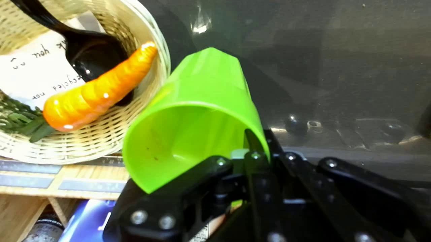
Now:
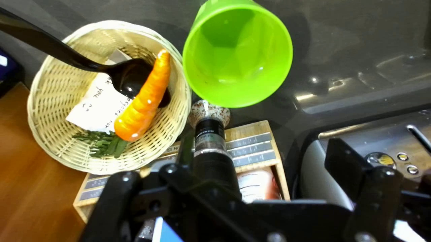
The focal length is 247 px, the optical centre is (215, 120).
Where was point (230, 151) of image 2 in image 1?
hidden
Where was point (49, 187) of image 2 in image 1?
out of view
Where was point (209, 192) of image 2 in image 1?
on the gripper
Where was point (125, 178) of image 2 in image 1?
on the gripper
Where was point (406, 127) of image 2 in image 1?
hidden
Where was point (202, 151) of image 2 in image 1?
hidden
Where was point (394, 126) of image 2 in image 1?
hidden
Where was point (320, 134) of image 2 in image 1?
hidden
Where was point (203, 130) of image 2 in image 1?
hidden
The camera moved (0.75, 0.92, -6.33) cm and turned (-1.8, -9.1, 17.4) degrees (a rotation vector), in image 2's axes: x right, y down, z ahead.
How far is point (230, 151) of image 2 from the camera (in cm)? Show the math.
Same point in image 1: hidden, so can't triangulate
Estimated depth ≈ 33.6 cm
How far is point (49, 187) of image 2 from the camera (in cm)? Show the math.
Same point in image 1: out of view, so can't triangulate
Estimated depth ≈ 31.6 cm
